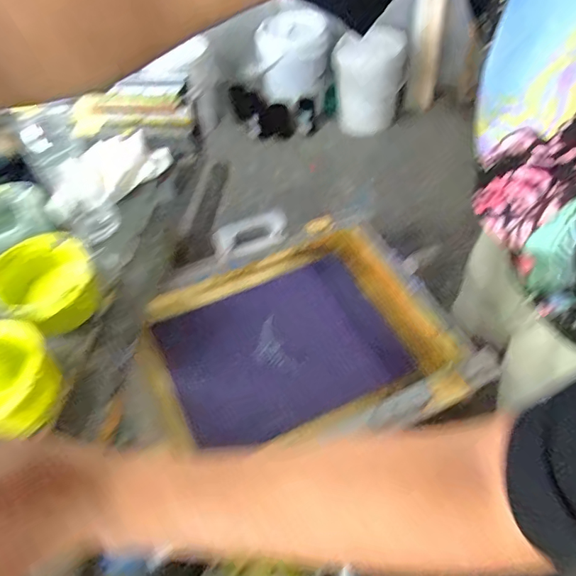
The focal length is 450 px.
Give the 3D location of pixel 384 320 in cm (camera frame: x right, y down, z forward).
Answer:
(14.9, 5.0, 70.4)

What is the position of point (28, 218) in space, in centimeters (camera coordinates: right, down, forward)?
(-34.5, -9.2, 60.2)

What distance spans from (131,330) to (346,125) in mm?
1882

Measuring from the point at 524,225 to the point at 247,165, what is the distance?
192.2 centimetres

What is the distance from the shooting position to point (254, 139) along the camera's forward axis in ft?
7.236

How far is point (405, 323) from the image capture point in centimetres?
69.3

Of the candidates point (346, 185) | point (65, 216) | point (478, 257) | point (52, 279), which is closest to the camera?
point (52, 279)

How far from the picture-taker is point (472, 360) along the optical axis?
2.115 ft

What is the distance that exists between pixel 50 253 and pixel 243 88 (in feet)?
6.314

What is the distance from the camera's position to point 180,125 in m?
0.817

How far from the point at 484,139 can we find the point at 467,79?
7.062 feet

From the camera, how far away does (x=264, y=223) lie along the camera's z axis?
2.517 ft

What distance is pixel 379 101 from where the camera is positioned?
7.302 feet

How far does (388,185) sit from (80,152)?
1437mm

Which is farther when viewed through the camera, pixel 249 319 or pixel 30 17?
pixel 249 319

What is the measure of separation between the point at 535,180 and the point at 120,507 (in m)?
0.355

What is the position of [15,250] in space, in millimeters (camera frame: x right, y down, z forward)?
(-333, -46, 557)

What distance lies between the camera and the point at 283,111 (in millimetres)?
2205

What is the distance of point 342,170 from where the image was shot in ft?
7.088

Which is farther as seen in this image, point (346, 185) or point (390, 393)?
point (346, 185)

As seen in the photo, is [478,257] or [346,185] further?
[346,185]

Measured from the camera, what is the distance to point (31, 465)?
0.264m

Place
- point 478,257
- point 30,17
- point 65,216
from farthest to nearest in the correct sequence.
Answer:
point 478,257 → point 65,216 → point 30,17
